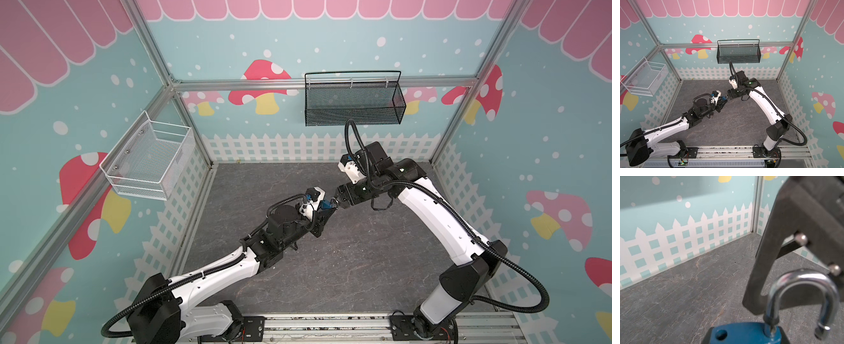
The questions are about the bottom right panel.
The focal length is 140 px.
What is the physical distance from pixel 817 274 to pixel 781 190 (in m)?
0.04

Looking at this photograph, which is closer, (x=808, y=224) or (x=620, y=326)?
(x=808, y=224)

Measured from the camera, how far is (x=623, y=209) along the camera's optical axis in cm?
42.9

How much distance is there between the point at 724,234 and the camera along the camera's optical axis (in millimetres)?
727

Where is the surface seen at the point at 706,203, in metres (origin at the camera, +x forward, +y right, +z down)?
(0.589, -0.105, -0.223)

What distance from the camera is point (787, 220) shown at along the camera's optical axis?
5.9 centimetres

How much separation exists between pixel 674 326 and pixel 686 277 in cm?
17.7

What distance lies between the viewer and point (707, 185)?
0.56 metres

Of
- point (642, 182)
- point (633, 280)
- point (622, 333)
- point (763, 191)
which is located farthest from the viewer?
point (763, 191)

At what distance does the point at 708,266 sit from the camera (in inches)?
22.27

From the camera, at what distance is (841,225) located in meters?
0.05

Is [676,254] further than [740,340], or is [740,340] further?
[676,254]

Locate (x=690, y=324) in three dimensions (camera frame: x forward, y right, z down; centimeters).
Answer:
(38.3, -11.1, 16.3)

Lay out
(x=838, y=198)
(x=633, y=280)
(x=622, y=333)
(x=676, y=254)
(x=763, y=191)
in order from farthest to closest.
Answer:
1. (x=763, y=191)
2. (x=676, y=254)
3. (x=633, y=280)
4. (x=622, y=333)
5. (x=838, y=198)

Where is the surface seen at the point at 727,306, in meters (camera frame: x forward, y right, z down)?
(0.424, -0.010, 0.134)

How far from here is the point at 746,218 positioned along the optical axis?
0.79 meters

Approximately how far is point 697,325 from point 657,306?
13.7 cm

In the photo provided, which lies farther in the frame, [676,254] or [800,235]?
[676,254]

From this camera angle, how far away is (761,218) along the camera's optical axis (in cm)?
79.0

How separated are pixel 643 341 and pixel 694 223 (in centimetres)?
41.0

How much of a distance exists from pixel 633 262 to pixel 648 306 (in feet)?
0.57

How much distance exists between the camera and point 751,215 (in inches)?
31.78

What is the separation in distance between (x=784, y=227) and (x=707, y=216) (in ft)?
1.96
